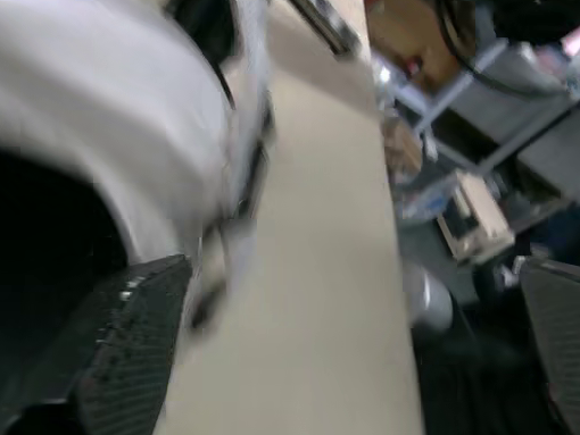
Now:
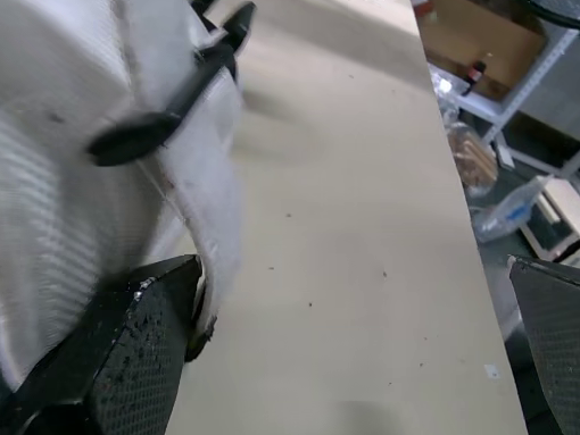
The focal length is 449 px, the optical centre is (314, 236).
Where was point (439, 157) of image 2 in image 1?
[376, 182]
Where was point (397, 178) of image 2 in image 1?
[344, 201]
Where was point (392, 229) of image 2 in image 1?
[338, 244]
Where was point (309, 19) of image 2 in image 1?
[282, 46]
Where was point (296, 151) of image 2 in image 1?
[270, 175]
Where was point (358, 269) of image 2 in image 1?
[313, 274]
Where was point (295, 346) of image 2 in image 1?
[269, 330]
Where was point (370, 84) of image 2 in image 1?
[328, 113]
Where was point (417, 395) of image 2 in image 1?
[348, 366]
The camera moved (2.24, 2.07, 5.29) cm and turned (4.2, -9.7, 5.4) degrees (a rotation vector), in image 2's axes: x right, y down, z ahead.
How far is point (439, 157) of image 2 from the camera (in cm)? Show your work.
Match in image 1: (376, 182)
Lens distortion: small
Corrected for the turn = (376, 182) rotated by (-4.2, 9.7, -5.4) degrees = (451, 204)
Parallax in y = 204 - 157 = 47 px
Pixels from centre = 204 - 236 = -32 px
Depth = (focal length * move down - pixels from centre * move ahead) / parallax = (449 * 2.07 - (-32) * 5.29) / 47 = (929.43 - (-169.28)) / 47 = 1098.71 / 47 = 23.4 cm
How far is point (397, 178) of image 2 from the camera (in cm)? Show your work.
Match in image 1: (344, 201)
Lens distortion: small
Corrected for the turn = (344, 201) rotated by (-4.2, 9.7, -5.4) degrees = (420, 227)
Parallax in y = 227 - 178 = 49 px
Pixels from centre = 227 - 236 = -9 px
Depth = (focal length * move down - pixels from centre * move ahead) / parallax = (449 * 2.07 - (-9) * 5.29) / 49 = (929.43 - (-47.61)) / 49 = 977.04 / 49 = 19.9 cm
